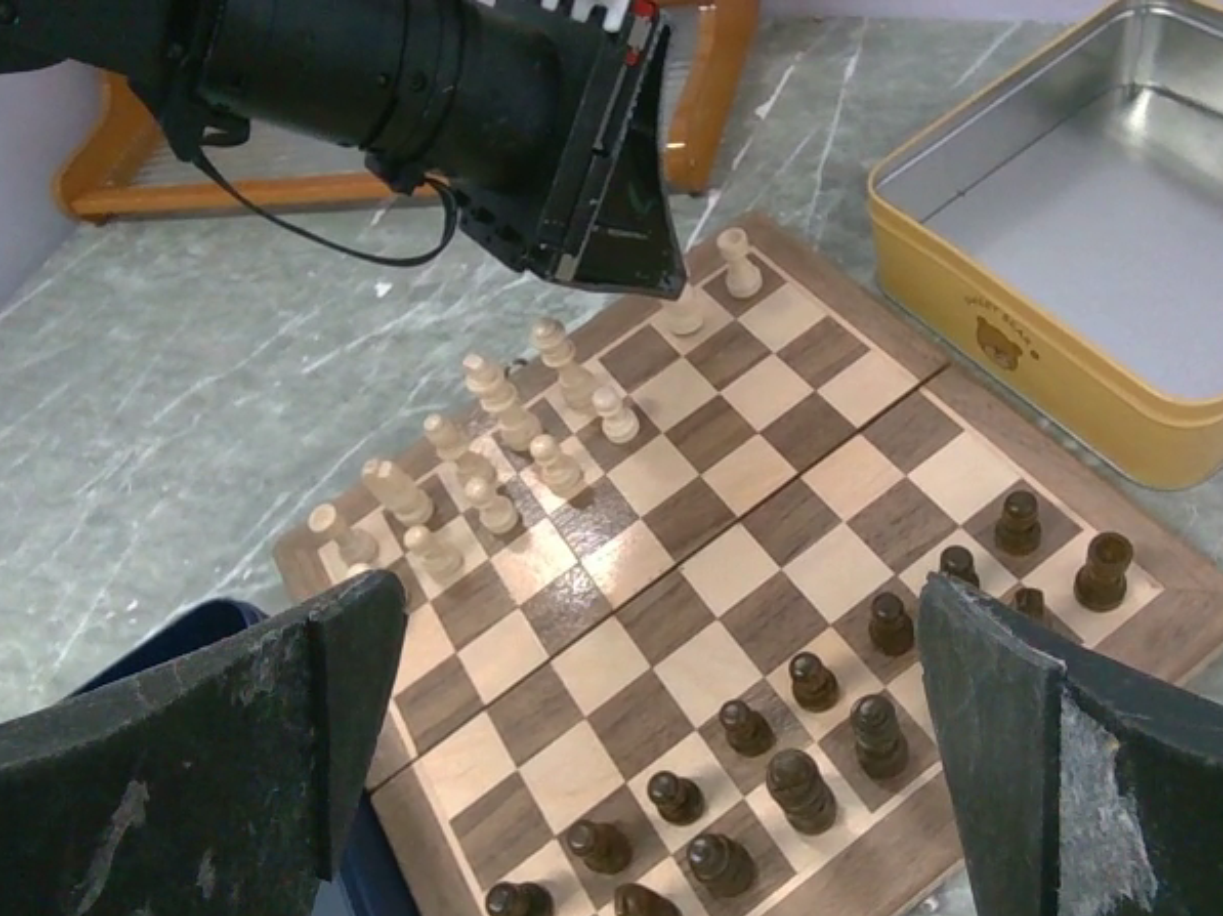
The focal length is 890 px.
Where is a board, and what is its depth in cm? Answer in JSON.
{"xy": [576, 712], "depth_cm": 33.2}
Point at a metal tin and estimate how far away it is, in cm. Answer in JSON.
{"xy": [1119, 214], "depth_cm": 41.7}
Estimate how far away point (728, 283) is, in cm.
41.9
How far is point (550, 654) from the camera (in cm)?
34.8
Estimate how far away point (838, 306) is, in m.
0.402
